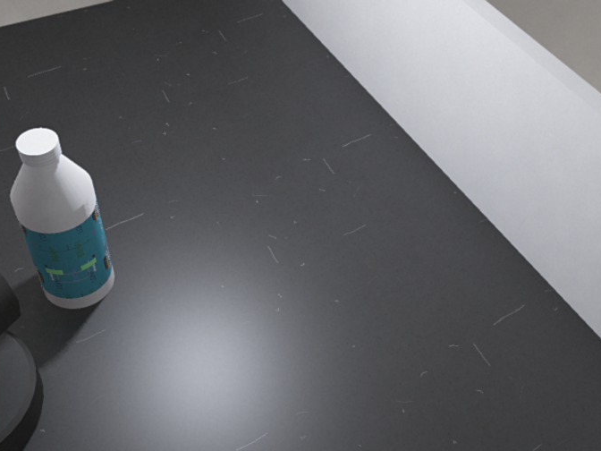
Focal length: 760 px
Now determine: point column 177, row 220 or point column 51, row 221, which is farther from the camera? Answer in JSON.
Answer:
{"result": "point column 177, row 220"}
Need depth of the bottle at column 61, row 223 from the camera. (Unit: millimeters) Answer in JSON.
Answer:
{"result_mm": 610}
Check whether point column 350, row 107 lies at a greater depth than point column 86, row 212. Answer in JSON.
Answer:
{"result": true}
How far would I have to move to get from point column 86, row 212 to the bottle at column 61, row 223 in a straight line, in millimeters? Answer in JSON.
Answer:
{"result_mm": 22}
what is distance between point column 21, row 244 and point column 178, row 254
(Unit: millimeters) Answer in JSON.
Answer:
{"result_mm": 151}
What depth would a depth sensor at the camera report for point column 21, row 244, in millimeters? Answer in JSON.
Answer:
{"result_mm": 740}
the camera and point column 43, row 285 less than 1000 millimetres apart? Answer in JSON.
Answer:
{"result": true}
